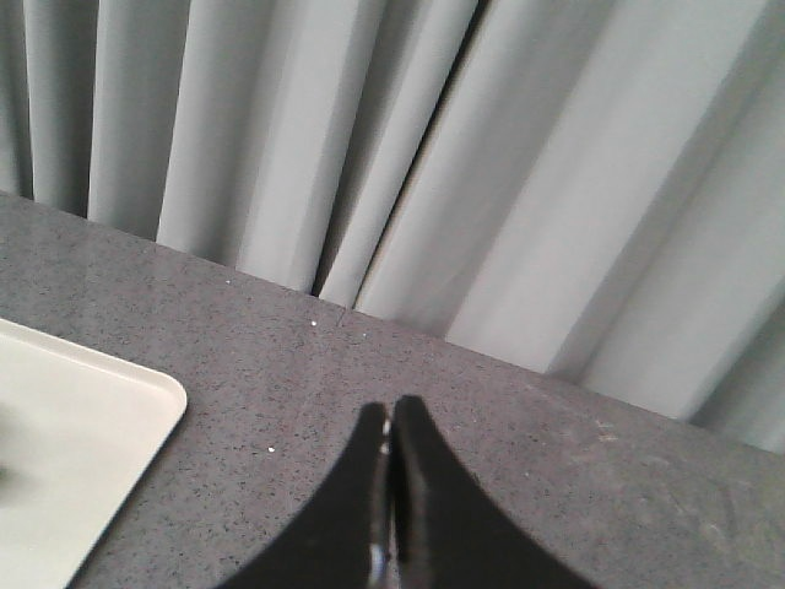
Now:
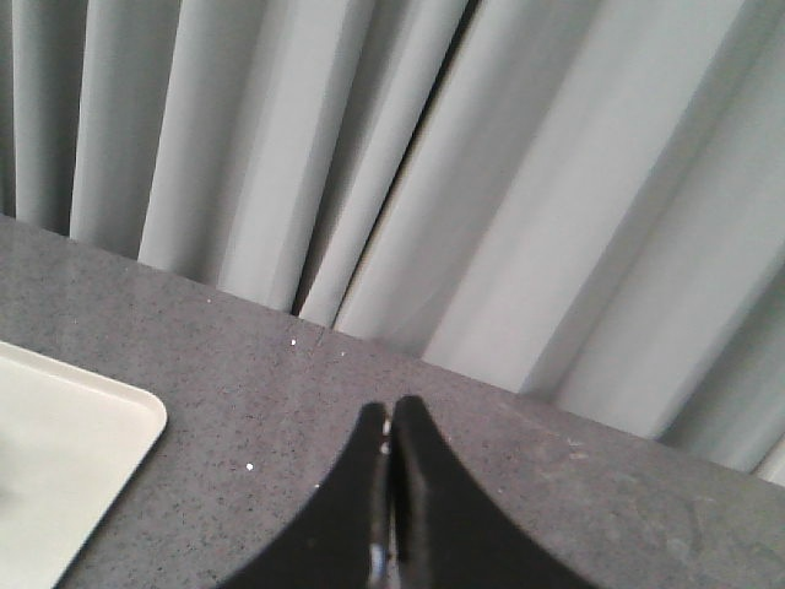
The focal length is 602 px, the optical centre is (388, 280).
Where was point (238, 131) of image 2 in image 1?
[254, 108]
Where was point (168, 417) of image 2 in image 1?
[189, 400]
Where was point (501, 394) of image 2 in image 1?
[526, 375]
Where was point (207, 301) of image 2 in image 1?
[227, 282]
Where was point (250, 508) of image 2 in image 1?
[272, 492]
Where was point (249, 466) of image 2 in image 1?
[271, 450]
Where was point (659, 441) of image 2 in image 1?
[692, 421]
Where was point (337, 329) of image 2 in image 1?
[359, 309]
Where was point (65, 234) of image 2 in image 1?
[83, 216]
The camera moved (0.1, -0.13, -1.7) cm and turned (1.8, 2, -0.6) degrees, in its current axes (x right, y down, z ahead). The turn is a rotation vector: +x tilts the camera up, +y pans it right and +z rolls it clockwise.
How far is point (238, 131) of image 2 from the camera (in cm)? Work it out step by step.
In image 1: (254, 108)
Lens distortion: small
Without the rotation = (254, 108) rotated by (-1.8, -2, 0.6) degrees = (235, 125)
Disparity in y = 125 - 131 = -6 px, too small to triangulate
Depth by eye ≈ 65.3 cm
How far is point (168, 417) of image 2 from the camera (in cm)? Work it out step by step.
In image 1: (189, 400)
Lens distortion: small
Without the rotation = (189, 400) rotated by (-1.8, -2, 0.6) degrees = (163, 419)
Disparity in x = 163 - 168 = -5 px, too small to triangulate
Depth by eye ≈ 51.7 cm
